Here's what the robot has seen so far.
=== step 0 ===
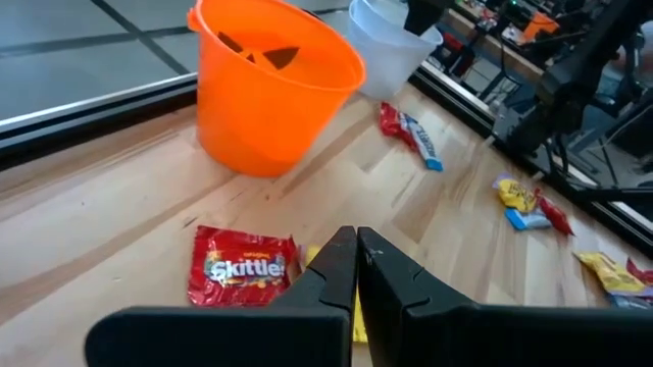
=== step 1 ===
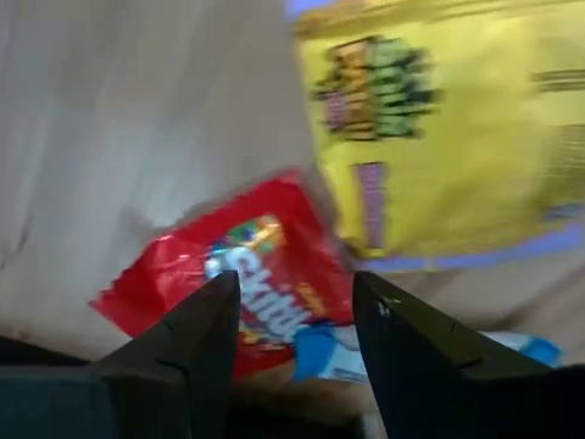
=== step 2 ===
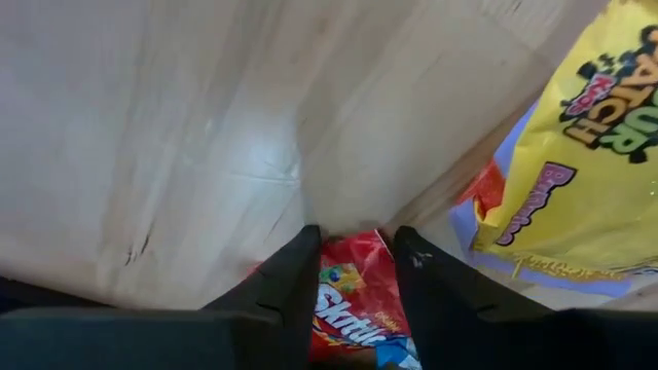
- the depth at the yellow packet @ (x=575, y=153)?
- Roughly 60mm.
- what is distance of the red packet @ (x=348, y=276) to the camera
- The camera is 106mm from the red packet @ (x=348, y=276).
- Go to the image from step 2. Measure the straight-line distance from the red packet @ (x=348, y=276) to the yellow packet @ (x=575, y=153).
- About 69mm.
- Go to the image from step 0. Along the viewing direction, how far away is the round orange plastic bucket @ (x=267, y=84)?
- Around 229mm.
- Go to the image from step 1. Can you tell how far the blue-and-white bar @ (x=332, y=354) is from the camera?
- Depth: 145mm.
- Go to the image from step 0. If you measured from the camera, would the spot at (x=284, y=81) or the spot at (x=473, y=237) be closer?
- The nearer one is the spot at (x=284, y=81).
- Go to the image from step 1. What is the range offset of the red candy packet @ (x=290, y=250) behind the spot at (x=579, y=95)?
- Roughly 32mm farther from the camera.
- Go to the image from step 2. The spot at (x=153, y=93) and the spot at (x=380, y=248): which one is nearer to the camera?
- The spot at (x=153, y=93) is closer.
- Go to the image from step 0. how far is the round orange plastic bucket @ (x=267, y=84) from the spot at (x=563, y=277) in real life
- 444mm
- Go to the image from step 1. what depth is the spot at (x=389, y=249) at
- Maybe 110mm.
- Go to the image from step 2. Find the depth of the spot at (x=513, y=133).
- 66mm.
